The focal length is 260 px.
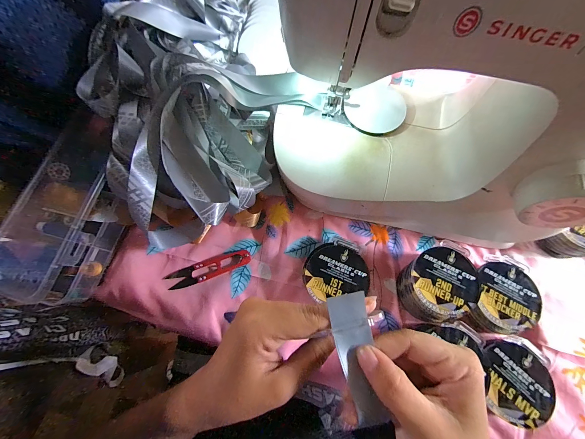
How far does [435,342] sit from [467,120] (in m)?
0.236

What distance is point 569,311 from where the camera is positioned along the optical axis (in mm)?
329

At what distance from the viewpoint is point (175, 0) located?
0.326 metres

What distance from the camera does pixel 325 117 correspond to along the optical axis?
1.047 ft

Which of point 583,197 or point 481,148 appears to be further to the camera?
point 481,148

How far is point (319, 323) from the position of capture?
0.169 meters

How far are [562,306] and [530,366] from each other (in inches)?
4.69

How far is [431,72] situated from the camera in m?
0.433

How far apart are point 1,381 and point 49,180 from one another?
20.7cm

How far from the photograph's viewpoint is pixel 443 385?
168 mm

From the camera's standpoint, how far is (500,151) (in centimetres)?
24.3

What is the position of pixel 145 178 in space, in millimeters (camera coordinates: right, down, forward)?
(-152, -42, 271)

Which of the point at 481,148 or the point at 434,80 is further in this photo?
the point at 434,80

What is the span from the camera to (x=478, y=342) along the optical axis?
0.898 ft

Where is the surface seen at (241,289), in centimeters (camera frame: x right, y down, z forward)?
(-6.3, 8.6, 32.4)

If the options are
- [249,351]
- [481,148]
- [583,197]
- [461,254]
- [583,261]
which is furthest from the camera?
[583,261]

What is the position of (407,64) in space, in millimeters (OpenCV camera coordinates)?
(90, -121, 204)

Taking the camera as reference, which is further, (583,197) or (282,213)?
(282,213)

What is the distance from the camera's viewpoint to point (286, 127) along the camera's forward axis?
0.313 m

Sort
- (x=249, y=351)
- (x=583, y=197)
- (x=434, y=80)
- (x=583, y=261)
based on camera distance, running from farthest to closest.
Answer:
(x=434, y=80), (x=583, y=261), (x=583, y=197), (x=249, y=351)

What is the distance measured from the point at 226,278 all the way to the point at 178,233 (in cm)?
8.0

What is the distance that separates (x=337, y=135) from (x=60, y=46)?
1.058 feet

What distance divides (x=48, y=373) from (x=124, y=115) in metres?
0.299
